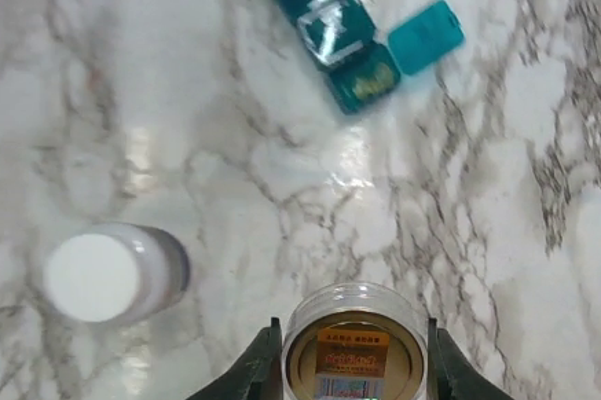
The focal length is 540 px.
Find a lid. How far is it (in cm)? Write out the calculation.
Pixel: (92, 272)
Opposite edges: (44, 278), (140, 278)
Size in pixels = 140 - 44 = 96 px
Real size ≈ 4.0 cm
Depth = focal length · real size / size in pixels = 540 · 4.0 / 96 = 22.5 cm
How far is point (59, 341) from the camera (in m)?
0.311
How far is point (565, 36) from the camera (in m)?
0.347
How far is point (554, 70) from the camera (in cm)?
34.7
